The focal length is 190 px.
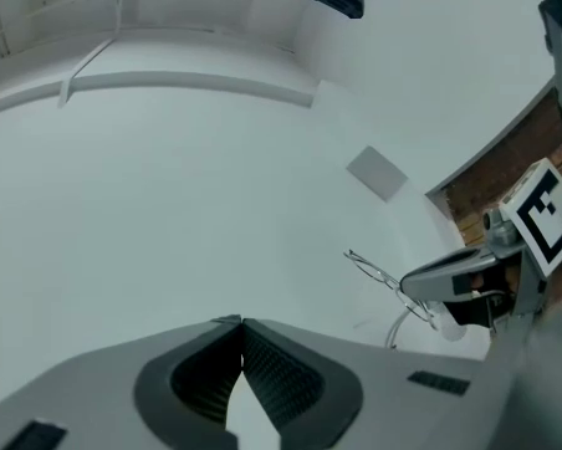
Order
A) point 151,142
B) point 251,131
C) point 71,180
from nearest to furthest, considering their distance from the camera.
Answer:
point 71,180 → point 151,142 → point 251,131

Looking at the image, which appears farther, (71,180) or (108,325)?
(71,180)

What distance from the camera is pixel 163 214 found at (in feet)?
1.278

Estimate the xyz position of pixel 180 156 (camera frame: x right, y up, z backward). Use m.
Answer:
(-0.291, 0.212, -0.489)

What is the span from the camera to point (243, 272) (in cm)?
40.9

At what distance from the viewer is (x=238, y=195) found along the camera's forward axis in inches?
19.84

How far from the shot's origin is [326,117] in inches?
35.76

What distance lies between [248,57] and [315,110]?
0.557 m

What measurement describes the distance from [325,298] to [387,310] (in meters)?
0.242

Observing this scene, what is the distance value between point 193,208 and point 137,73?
740 mm

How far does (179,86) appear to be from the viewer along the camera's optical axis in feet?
2.187

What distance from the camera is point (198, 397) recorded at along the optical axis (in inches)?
2.24

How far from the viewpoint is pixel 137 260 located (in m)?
0.318

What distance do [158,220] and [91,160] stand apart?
1.015ft

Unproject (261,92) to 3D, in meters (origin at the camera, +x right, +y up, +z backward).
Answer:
(-0.073, 0.670, -0.839)

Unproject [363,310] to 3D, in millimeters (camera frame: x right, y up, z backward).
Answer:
(240, -235, -497)

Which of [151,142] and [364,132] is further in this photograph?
[364,132]

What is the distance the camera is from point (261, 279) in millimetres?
421

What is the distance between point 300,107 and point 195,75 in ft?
1.836

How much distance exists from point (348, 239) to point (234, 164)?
0.429 metres

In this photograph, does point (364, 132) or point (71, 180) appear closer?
point (71, 180)

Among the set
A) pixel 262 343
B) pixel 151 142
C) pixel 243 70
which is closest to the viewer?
pixel 262 343

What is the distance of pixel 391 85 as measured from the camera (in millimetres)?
711
